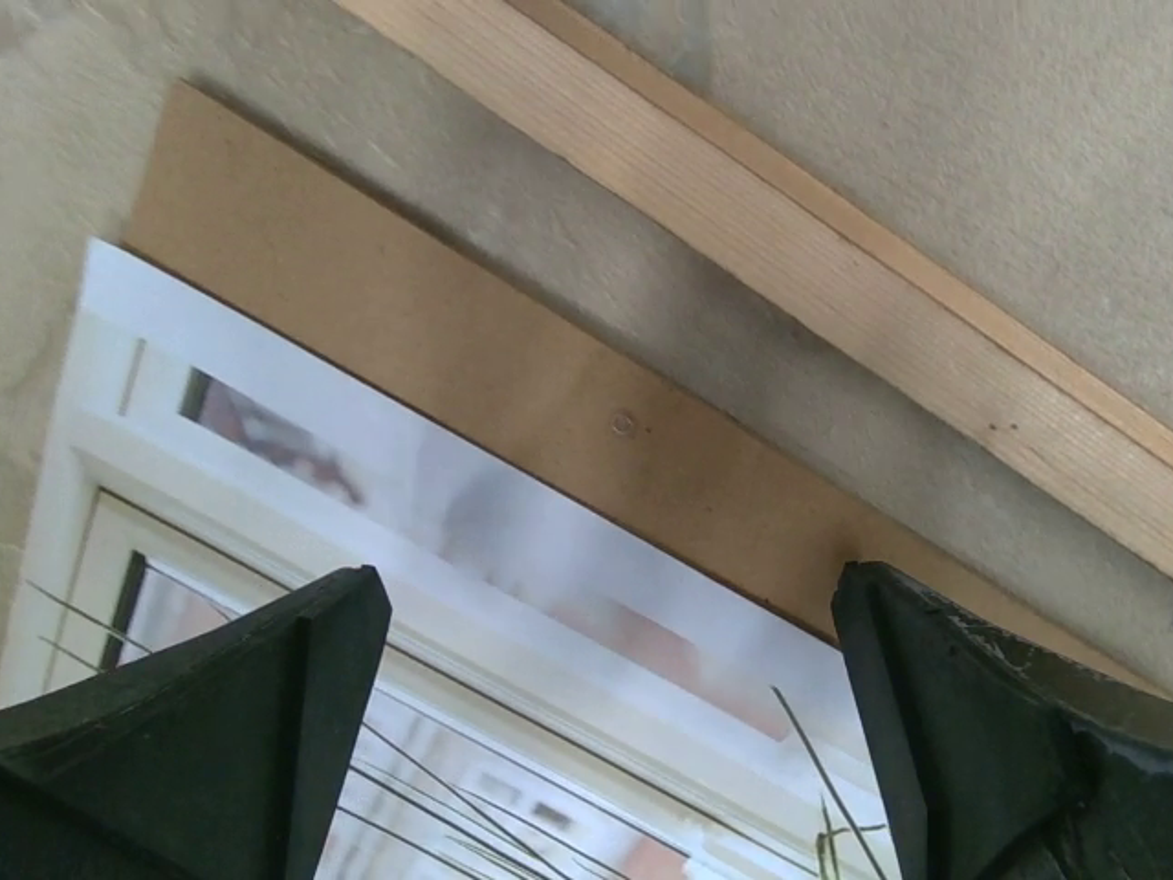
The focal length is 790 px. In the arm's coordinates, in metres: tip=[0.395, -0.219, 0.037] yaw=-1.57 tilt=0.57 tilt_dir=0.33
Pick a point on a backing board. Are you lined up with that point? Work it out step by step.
Backing board: pixel (473, 351)
Going straight down, the gripper lands at: (633, 545)
Error right in the image ≈ -0.032 m
Error up in the image ≈ 0.039 m
Image right, in the arm's axes = (cos(yaw), sin(yaw)) = (cos(-1.57), sin(-1.57)) = (0.001, -1.000)
Image up, in the arm's axes = (-sin(yaw), cos(yaw)) = (1.000, 0.001)
Move = error right × image right + error up × image up = -0.032 × (0.001, -1.000) + 0.039 × (1.000, 0.001) = (0.039, 0.032) m
Goal = tip + move = (0.395, -0.219) + (0.039, 0.032) = (0.434, -0.187) m
Distance to move = √(0.039² + 0.032²) = 0.050 m
Lined up (within 0.02 m)? 0.050 ≥ 0.02, so no
